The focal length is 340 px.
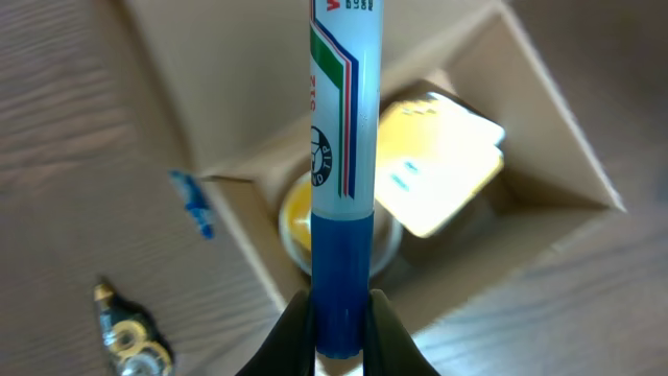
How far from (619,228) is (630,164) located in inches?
2.17

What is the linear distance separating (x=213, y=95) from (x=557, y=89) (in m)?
0.274

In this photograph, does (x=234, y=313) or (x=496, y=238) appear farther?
(x=234, y=313)

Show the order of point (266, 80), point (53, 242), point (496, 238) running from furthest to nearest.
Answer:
point (53, 242) > point (496, 238) > point (266, 80)

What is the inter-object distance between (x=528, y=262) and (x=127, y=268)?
29.5 cm

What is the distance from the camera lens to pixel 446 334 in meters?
0.286

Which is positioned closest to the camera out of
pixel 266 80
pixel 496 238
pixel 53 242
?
pixel 266 80

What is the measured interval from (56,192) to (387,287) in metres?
0.282

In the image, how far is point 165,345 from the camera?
27.9 centimetres

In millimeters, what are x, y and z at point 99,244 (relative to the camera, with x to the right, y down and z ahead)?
(-195, 46, 276)

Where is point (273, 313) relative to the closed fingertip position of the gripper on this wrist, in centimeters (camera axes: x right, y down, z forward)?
(-5.1, 7.0, 18.6)

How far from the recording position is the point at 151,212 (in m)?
0.277

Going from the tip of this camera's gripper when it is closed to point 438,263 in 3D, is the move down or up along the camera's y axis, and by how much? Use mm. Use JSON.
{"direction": "down", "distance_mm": 26}

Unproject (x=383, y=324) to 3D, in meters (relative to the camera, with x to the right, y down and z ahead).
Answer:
(0.010, 0.029, 0.072)

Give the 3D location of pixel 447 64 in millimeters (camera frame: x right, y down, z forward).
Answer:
(85, -96, 261)

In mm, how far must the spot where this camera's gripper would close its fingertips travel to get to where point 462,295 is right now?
132

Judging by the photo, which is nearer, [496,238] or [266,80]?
[266,80]

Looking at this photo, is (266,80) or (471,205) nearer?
(266,80)

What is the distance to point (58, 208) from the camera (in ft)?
0.901

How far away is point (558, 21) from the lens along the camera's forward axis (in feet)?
0.925

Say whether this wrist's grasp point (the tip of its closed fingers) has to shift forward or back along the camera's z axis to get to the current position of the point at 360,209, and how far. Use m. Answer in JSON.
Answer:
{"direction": "back", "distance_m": 0.018}

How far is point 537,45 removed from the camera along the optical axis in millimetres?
282

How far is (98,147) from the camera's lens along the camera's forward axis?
0.900 feet

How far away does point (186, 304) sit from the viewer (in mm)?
279

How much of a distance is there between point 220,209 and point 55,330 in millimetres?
226

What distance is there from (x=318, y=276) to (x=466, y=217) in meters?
0.227

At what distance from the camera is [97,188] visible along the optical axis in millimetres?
275
